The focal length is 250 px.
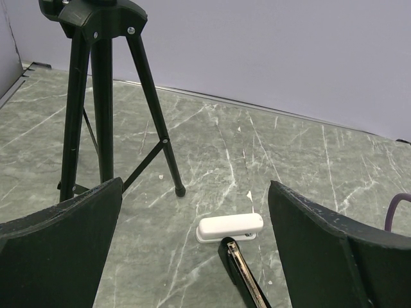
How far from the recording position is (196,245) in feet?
1.322

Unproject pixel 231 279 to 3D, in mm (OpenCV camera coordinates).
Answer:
(40, 189, 381)

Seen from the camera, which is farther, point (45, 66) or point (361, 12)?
point (45, 66)

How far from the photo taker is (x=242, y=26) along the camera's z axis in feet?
1.908

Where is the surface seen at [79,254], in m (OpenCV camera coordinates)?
(-0.050, 0.039, 0.099)

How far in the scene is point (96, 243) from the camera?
4.53 inches

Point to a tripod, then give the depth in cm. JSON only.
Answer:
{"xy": [97, 96], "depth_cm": 24.9}

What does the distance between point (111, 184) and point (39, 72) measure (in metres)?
0.601

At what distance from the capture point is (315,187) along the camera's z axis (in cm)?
56.2

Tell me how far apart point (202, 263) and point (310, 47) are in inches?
21.87

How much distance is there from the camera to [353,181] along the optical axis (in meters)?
0.609

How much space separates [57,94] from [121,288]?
43.7 centimetres

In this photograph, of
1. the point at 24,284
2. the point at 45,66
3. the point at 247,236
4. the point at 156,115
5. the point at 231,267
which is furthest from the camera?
the point at 45,66

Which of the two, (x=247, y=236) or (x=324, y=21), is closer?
(x=247, y=236)

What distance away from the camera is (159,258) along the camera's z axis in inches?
14.78

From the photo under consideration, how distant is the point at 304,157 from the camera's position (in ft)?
2.041

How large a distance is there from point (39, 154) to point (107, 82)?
29.1 cm

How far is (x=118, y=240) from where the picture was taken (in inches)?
14.87
